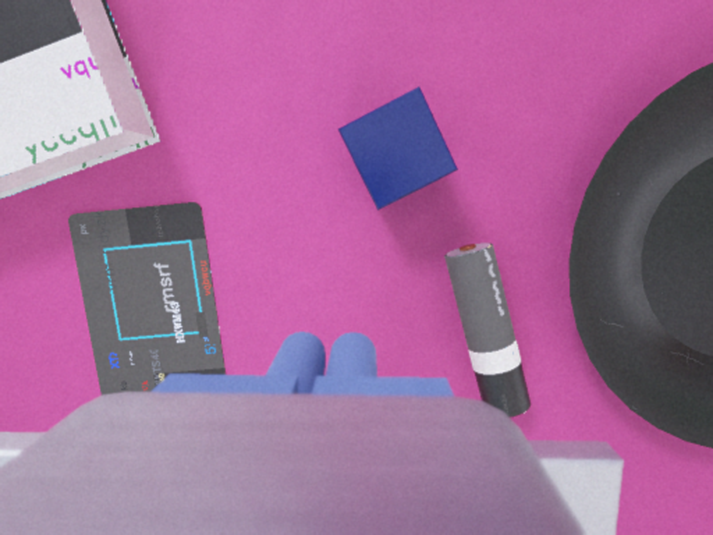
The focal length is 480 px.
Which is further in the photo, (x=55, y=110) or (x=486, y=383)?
(x=486, y=383)

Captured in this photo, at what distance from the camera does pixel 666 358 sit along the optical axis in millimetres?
184

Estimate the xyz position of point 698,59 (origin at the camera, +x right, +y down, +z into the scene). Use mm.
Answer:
(126, -77, 175)

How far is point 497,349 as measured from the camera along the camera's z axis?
176 millimetres

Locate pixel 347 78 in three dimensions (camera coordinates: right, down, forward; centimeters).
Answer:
(-0.3, -7.1, 18.0)

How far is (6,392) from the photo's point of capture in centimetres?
20.3

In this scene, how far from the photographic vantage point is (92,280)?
194mm

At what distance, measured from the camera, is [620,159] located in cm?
16.7

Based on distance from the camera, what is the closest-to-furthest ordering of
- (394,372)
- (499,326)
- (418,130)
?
(418,130) < (499,326) < (394,372)

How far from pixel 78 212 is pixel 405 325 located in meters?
0.14

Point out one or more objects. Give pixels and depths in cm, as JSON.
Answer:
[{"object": "cube", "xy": [398, 148], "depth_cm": 15.5}, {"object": "battery", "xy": [488, 328], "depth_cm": 17.5}, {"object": "card", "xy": [146, 294], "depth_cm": 19.4}]

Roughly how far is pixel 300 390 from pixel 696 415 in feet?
0.56

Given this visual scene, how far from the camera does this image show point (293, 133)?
0.601 ft

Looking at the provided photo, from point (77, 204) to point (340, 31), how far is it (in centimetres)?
12.3

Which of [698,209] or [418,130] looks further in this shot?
[698,209]

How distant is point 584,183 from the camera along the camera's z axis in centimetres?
18.3

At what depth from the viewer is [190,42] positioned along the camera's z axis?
0.588 feet

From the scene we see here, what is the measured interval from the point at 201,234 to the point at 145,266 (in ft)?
0.09
